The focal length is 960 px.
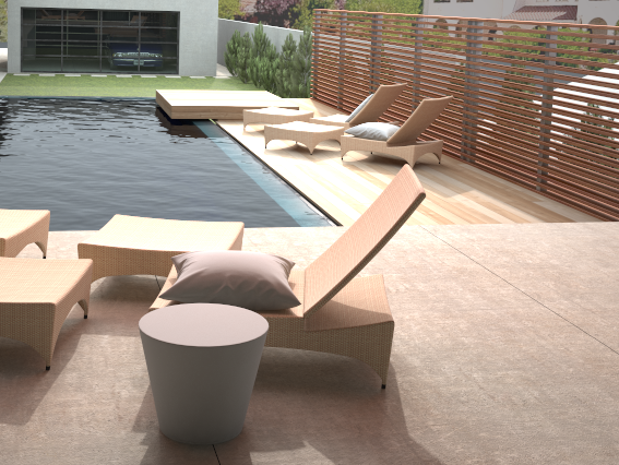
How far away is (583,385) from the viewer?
425cm

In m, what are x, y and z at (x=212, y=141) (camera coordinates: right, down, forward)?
(-1.29, -1.21, 12.71)

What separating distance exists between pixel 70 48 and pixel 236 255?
27958 mm

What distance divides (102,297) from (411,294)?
1.67 meters

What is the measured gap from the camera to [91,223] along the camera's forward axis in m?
7.98

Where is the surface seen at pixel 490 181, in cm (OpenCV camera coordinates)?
(196, -56, 1058)

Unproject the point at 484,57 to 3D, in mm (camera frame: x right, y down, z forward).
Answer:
(2012, -2016, 11078)

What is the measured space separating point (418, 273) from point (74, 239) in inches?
86.7

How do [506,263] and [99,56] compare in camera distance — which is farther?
[99,56]

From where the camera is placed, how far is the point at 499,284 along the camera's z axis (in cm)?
567

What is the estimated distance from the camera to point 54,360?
4.21 metres

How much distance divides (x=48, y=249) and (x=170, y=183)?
3.86m

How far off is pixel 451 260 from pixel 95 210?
11.9 feet

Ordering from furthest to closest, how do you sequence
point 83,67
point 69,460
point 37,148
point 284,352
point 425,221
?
point 83,67, point 37,148, point 425,221, point 284,352, point 69,460

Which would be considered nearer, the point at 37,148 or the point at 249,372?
the point at 249,372

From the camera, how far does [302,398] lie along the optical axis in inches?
156

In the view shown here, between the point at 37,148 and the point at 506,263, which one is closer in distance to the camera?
the point at 506,263

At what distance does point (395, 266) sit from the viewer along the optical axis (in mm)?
5931

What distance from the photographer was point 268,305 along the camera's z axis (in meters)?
4.09

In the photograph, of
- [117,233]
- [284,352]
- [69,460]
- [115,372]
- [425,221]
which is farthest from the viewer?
[425,221]

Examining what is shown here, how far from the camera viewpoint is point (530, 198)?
9.77 meters

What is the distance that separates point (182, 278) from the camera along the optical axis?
13.4 ft

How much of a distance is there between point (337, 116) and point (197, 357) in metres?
10.4
